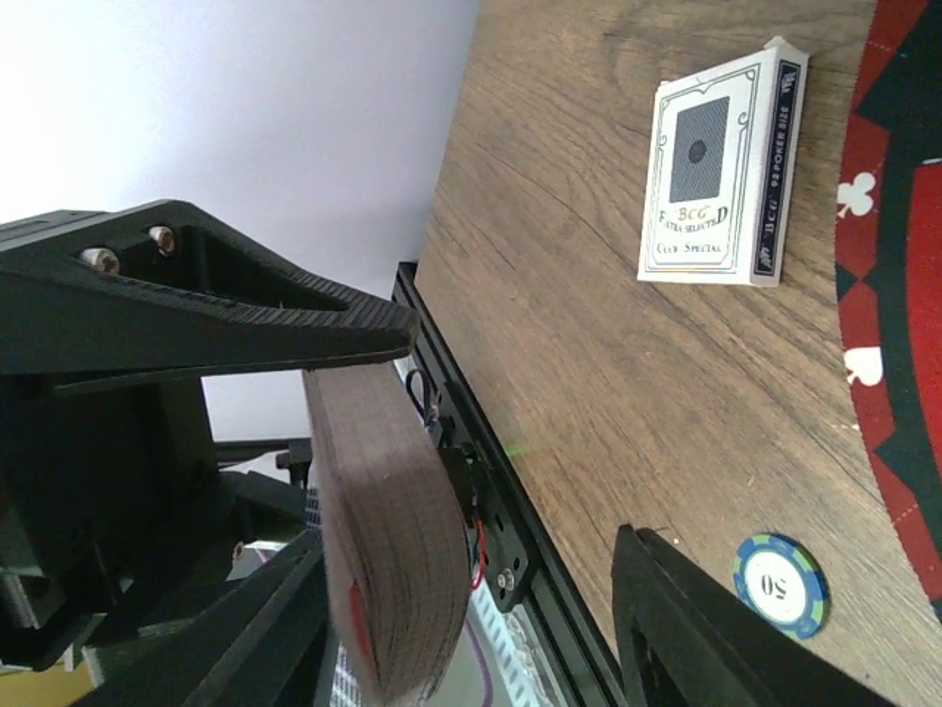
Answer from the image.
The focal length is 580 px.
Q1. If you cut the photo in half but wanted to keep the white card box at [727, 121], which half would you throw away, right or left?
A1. left

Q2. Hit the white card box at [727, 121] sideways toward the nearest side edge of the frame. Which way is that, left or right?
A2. right

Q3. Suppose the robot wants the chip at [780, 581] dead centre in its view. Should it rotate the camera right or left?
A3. right

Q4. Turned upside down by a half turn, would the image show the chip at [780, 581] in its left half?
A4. yes

